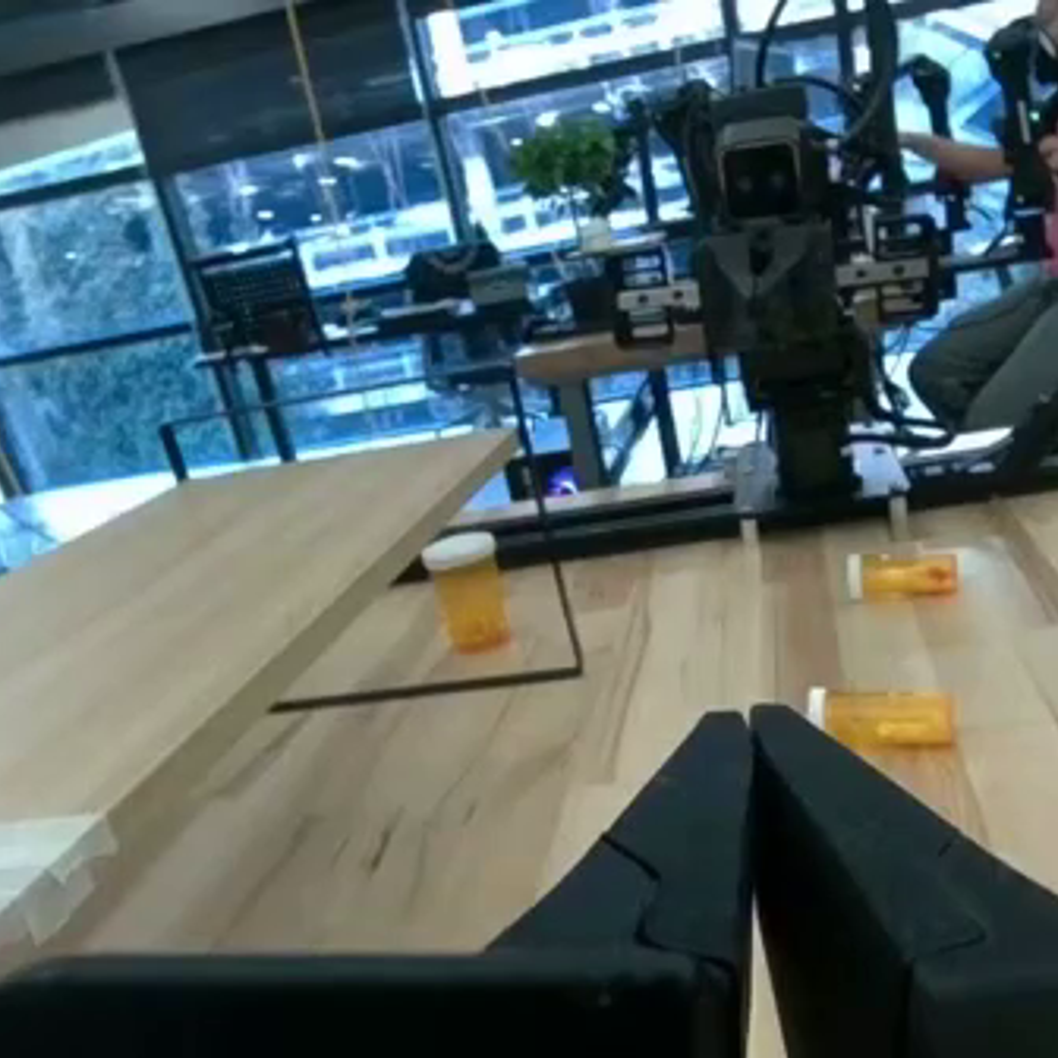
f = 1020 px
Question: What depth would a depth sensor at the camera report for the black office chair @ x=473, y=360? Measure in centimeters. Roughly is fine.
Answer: The black office chair @ x=473, y=360 sits about 445 centimeters away.

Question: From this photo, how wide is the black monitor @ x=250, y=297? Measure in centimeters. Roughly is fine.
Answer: Looks like 43 centimeters.

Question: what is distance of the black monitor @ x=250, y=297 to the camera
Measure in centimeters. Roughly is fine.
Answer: It's about 425 centimeters away.

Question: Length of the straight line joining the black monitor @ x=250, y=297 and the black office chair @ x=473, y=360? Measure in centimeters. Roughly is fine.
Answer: roughly 95 centimeters

